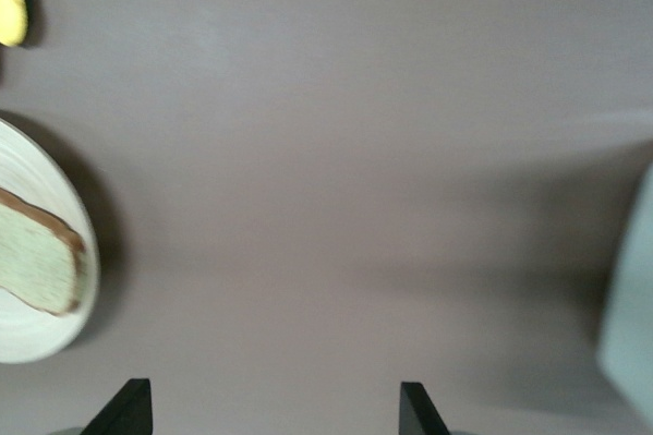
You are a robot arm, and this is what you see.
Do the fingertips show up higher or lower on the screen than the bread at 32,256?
lower
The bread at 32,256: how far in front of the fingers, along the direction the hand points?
29.4 centimetres
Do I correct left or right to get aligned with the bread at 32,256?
left
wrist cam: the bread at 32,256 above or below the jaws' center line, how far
up by 0.5 centimetres
